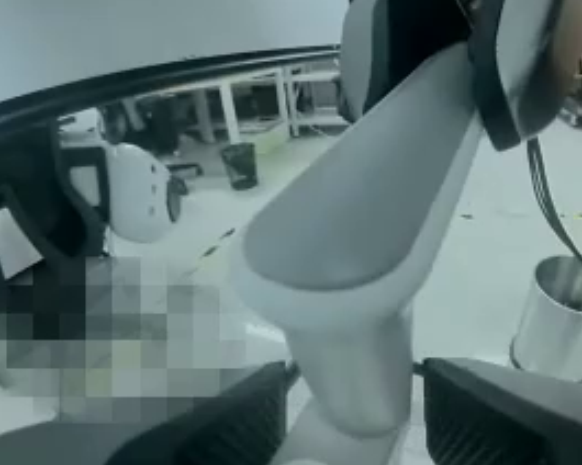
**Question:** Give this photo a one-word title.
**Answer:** Scooping

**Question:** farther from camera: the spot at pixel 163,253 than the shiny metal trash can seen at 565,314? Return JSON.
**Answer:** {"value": true}

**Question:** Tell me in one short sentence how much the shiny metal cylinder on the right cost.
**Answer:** I can't tell its price from the photo.

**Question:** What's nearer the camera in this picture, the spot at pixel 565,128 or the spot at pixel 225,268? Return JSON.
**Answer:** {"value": "spot at pixel 225,268"}

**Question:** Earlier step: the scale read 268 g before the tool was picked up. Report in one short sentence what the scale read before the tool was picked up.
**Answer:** The scale read 268 g.

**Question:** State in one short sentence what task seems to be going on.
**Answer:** The gripper seems to be handling a pale scoop-shaped tool, perhaps to scoop or pour something.

